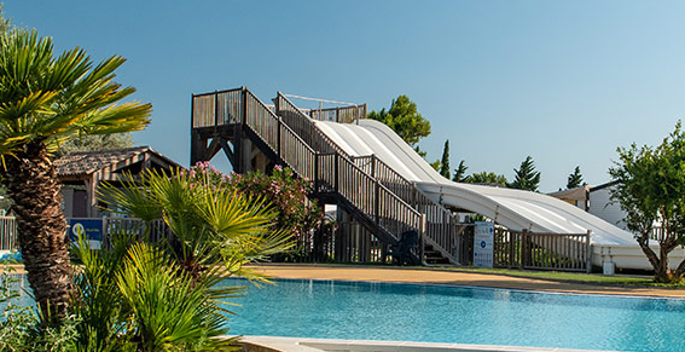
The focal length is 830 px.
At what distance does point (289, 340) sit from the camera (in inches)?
273

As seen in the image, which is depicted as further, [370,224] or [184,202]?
[370,224]

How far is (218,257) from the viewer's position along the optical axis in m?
5.99

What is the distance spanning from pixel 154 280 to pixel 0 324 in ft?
3.15

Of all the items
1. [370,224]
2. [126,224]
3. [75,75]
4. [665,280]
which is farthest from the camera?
[370,224]

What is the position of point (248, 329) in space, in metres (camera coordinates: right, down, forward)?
(-1.07, 1.78, 9.82)

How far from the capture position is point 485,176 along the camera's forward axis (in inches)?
2039

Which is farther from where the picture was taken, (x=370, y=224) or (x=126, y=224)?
(x=370, y=224)

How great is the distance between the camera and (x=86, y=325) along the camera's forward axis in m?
5.47

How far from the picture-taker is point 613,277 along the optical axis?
678 inches

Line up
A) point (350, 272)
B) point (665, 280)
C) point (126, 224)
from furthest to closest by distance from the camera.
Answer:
point (350, 272) → point (665, 280) → point (126, 224)

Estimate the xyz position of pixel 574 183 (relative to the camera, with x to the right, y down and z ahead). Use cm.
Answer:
(1636, 44, 5704)

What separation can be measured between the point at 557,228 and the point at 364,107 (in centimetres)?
1222

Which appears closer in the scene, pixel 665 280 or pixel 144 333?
pixel 144 333

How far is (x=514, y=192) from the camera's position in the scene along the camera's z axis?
89.4 ft

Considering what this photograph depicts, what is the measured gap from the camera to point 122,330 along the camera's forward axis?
18.5 ft

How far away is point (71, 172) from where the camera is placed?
79.8 ft

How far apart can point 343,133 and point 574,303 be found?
57.6 ft

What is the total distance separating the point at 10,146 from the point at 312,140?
20.2 m

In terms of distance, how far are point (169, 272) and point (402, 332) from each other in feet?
13.8

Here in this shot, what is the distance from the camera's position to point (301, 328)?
983 cm

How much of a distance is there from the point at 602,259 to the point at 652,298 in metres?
6.10

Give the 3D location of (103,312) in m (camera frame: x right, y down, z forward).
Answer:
(-1.48, 0.87, 5.49)
